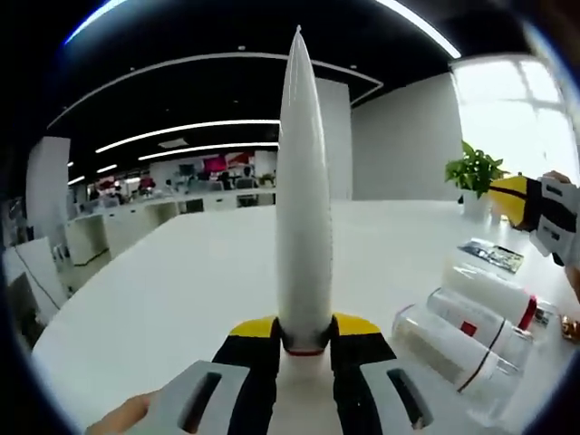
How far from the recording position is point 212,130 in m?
4.24

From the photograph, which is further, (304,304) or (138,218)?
(138,218)

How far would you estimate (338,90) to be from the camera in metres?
2.50

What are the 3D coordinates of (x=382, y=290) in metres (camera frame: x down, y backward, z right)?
(0.073, -0.206, 0.099)

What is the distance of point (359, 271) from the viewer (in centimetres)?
25.8

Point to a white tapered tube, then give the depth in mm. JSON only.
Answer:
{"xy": [301, 208], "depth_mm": 84}

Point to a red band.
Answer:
(528, 314)

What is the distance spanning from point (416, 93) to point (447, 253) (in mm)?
3141

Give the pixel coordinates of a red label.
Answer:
(468, 328)

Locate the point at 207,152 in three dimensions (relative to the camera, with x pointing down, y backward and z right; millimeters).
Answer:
(-2059, -4455, -2457)

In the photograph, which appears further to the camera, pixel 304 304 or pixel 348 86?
pixel 348 86

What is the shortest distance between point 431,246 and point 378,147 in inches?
134.06

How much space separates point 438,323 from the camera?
10.0 centimetres

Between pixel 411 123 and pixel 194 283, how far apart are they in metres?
3.29

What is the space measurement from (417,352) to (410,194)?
307.6cm

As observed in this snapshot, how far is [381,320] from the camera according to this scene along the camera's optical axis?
0.511 ft

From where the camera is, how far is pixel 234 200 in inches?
83.09

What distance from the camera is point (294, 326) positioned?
86 mm

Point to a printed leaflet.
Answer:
(490, 256)

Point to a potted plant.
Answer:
(476, 172)

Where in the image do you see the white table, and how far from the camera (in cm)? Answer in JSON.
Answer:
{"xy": [163, 290], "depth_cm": 19.8}

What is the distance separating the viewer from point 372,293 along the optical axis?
0.20 metres

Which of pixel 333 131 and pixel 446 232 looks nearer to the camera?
pixel 446 232
